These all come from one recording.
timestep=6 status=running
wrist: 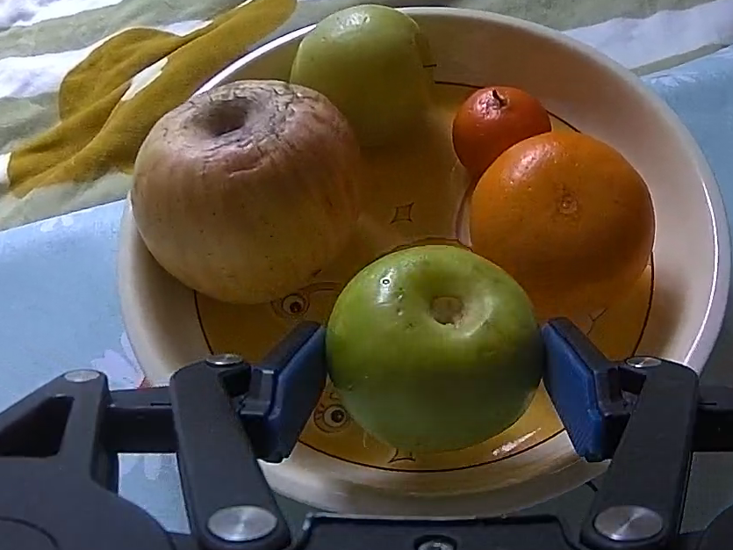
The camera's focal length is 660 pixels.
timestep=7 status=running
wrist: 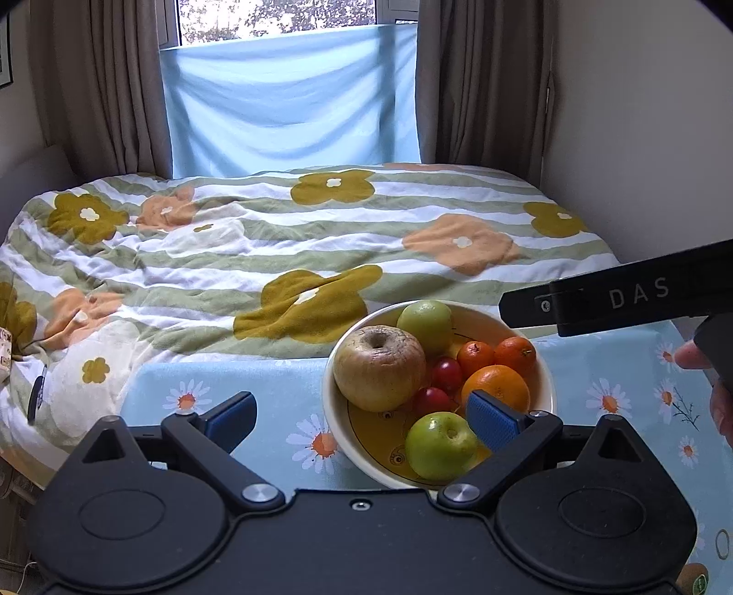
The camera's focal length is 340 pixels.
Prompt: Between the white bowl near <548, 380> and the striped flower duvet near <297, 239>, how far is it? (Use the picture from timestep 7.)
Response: approximately 28.6 inches

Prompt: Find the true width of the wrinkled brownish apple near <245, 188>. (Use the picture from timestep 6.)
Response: approximately 2.8 inches

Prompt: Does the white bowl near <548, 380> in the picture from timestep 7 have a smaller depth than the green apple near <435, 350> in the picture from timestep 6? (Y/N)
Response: N

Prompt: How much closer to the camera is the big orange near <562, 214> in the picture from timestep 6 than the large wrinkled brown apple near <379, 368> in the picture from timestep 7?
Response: 2.4 inches

